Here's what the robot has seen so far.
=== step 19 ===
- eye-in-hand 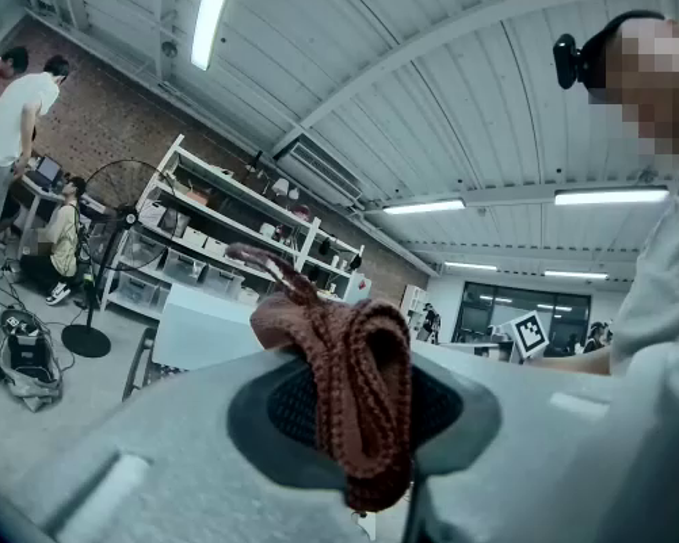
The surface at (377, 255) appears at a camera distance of 4.59 metres.
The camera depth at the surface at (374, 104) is 1.53 metres.
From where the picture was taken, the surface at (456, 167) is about 1.91 metres away.
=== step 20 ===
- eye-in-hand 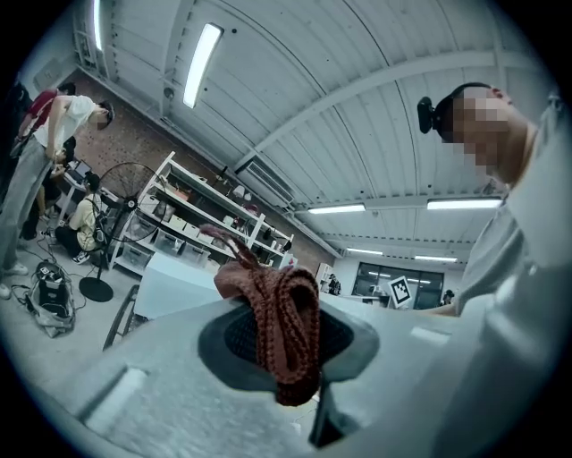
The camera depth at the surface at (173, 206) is 2.08 metres.
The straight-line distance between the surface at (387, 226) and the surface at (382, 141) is 2.34 metres.
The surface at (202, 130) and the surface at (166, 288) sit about 3.01 metres from each other.
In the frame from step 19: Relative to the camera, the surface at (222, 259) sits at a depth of 2.16 metres.
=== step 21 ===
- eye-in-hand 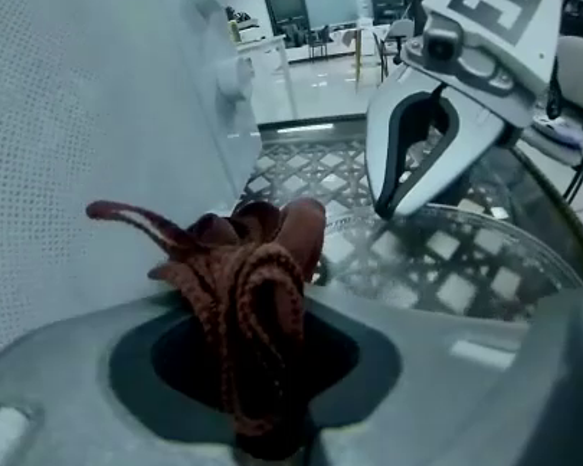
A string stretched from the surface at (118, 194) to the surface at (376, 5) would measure 6.01 metres.
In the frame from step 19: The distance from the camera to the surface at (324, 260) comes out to 3.27 metres.
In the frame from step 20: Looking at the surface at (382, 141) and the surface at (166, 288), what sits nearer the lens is the surface at (166, 288).
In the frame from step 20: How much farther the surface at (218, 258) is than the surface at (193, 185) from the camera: 0.44 metres.
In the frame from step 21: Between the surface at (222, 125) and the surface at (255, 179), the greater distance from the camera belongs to the surface at (255, 179).
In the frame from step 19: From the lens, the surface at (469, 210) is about 2.65 metres away.
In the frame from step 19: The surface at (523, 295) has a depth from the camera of 4.10 metres.
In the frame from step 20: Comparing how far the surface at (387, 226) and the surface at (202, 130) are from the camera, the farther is the surface at (387, 226).
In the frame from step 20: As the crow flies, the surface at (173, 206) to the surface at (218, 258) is 1.37 metres.
